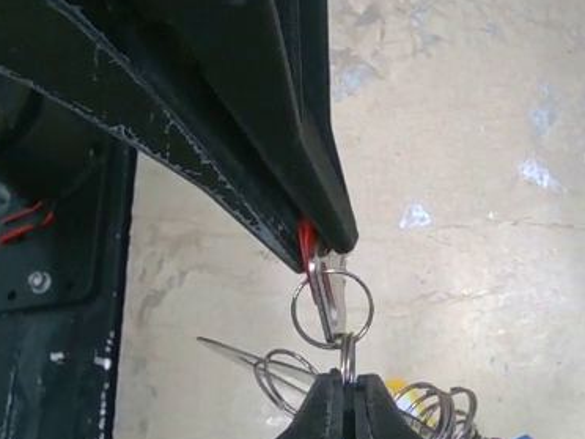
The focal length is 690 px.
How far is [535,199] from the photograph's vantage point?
358mm

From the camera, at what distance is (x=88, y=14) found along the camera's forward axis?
4.02 inches

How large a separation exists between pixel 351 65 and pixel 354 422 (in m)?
0.363

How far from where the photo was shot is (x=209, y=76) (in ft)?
0.373

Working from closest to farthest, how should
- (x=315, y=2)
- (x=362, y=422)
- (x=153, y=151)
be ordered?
(x=362, y=422) → (x=153, y=151) → (x=315, y=2)

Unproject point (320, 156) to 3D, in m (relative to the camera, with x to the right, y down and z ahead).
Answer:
(0.006, -0.013, 0.142)

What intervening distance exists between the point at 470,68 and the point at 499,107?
0.035 meters

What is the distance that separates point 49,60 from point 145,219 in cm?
34.3

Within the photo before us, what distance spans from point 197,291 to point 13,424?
127 mm

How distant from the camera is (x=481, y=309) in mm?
341

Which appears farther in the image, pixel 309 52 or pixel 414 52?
pixel 414 52

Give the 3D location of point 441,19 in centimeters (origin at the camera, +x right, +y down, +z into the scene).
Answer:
(9.6, -12.8, 43.5)

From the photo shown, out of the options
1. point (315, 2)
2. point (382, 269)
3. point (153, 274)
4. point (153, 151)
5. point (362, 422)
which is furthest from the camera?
point (153, 274)

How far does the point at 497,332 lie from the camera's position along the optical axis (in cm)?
33.3

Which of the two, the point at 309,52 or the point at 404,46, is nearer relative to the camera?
the point at 309,52

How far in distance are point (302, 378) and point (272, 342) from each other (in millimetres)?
28

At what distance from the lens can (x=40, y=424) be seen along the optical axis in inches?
15.59

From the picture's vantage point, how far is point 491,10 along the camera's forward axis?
424 mm

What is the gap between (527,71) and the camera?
1.296 ft

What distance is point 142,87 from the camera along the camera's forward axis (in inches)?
4.46

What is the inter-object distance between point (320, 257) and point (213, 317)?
255 mm

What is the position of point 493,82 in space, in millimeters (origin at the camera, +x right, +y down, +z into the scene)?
(120, -81, 400)

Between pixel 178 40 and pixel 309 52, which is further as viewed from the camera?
pixel 309 52
